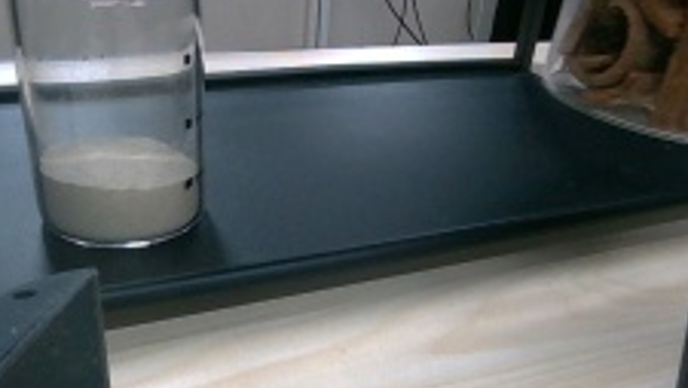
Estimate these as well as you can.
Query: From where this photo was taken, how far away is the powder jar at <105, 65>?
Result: 0.196 m
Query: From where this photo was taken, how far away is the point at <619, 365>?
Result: 0.206 m
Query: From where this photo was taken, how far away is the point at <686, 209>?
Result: 0.304 m
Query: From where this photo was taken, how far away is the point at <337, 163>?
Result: 0.305 m
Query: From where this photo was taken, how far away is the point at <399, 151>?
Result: 0.324 m
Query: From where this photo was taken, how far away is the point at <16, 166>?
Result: 0.274 m
